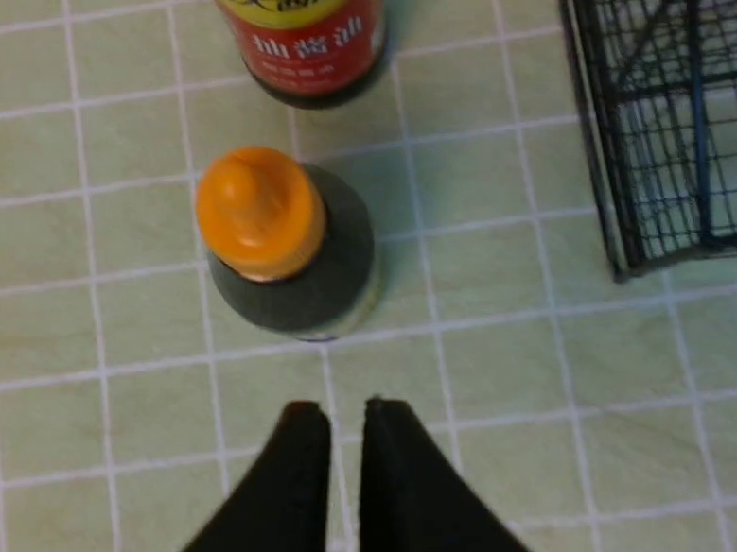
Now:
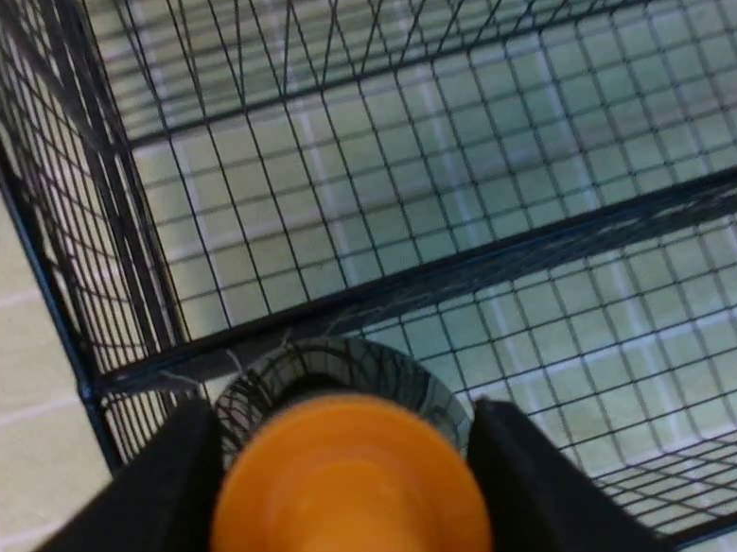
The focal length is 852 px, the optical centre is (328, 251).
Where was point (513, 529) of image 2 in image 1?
on the gripper
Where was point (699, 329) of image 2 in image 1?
out of view
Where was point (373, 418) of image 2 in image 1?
moved
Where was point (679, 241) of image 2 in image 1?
out of view
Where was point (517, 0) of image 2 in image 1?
out of view
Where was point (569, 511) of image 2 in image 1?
on the gripper
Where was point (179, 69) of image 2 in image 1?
out of view
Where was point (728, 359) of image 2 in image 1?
out of view
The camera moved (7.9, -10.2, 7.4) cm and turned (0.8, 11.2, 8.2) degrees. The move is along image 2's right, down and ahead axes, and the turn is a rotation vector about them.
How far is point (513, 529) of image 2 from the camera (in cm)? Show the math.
In image 1: it moves with the camera, so can't triangulate
Depth by eye ≈ 9.4 cm
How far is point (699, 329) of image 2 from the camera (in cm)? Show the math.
In image 1: out of view, so can't triangulate
Depth by eye ≈ 32.2 cm
